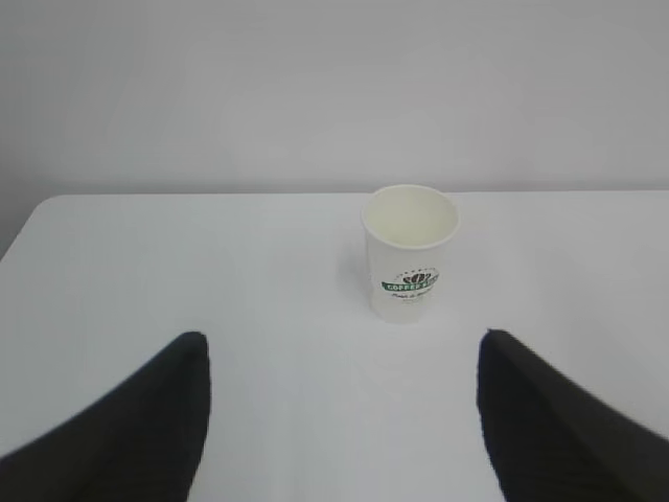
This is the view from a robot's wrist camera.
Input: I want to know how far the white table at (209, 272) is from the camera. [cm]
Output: 57.3
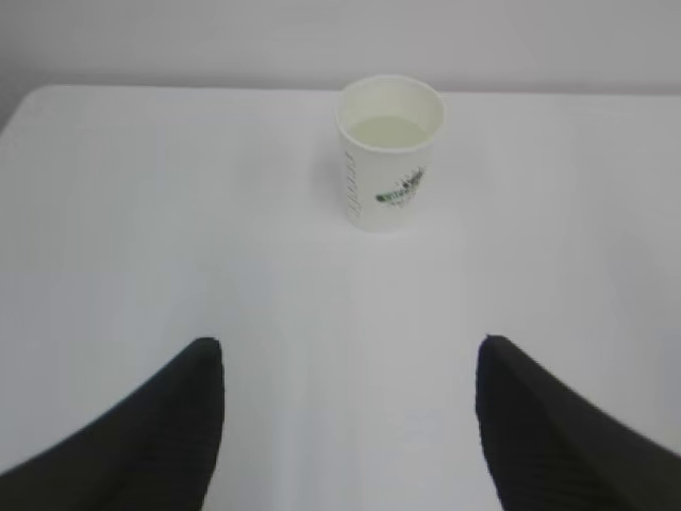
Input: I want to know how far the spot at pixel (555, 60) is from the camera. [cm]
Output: 59.7
